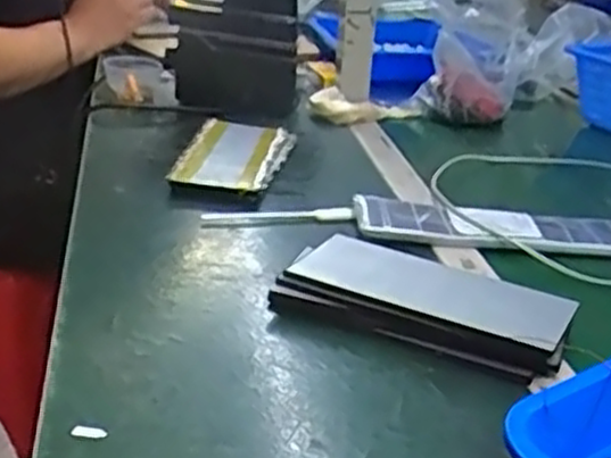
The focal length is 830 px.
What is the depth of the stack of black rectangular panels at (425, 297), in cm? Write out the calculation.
Edges: (277, 275), (563, 354)
True span ≈ 21.7 cm
Span in pixels = √((563 - 277)² + (354 - 275)²) = 297 px
Depth = focal length × true span / span in pixels = 830 × 21.7 / 297 = 60.6 cm
